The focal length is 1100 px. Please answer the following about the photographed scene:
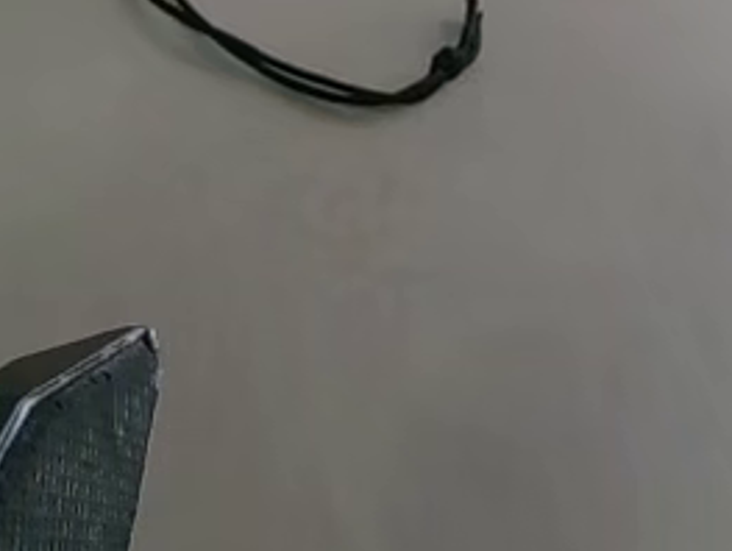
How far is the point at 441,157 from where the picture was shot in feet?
0.791

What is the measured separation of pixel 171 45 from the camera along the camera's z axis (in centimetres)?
25.8

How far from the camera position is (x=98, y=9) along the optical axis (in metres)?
0.264

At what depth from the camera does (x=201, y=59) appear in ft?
0.839

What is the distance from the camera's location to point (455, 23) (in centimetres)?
27.2

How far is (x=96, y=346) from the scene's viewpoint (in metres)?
0.097

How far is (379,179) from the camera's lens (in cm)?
23.5

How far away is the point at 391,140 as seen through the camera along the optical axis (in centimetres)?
24.3
